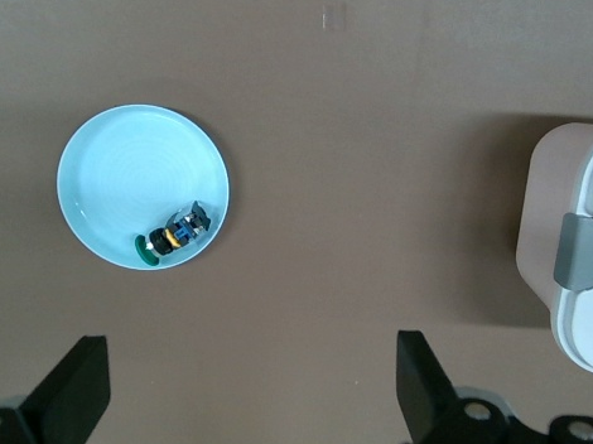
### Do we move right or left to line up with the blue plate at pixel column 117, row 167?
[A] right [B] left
[B]

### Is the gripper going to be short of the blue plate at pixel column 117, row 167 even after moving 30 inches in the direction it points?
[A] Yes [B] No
[B]

